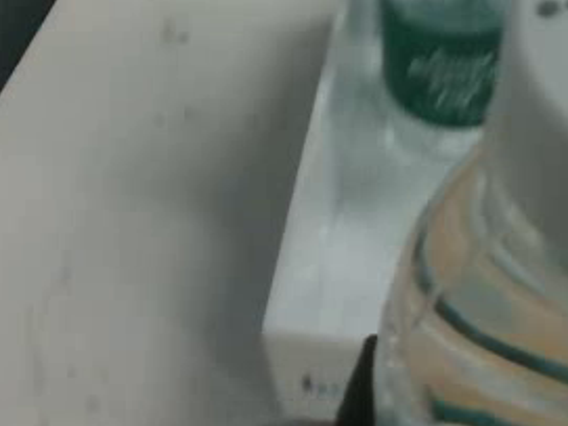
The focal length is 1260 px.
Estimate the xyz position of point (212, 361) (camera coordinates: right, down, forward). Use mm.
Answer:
(-27, 57, 490)

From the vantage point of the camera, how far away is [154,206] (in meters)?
0.528

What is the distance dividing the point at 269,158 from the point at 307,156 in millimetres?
101

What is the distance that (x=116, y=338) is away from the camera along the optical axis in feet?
1.639

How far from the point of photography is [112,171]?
1.767 feet

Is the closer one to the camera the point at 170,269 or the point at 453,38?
the point at 453,38

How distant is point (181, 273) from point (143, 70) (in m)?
0.104

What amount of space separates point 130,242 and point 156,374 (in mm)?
60

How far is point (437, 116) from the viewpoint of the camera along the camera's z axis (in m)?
0.482

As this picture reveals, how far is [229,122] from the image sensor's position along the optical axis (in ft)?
1.788

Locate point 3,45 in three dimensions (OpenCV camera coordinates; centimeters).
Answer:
(-19.1, -11.5, 87.4)

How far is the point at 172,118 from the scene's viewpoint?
0.549 m

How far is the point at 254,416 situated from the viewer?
47.7 centimetres

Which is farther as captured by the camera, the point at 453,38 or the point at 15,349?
the point at 15,349

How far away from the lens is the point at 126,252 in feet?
1.699

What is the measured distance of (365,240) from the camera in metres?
0.508

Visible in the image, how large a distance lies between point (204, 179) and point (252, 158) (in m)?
0.022

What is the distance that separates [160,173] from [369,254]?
0.098 meters

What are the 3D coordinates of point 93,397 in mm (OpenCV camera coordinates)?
(-72, 70, 488)

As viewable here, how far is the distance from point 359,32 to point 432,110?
0.142 ft
